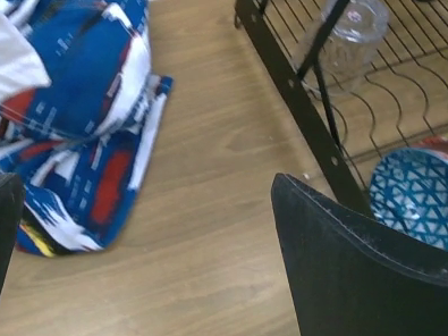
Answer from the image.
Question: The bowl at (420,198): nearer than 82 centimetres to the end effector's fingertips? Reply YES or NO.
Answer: YES

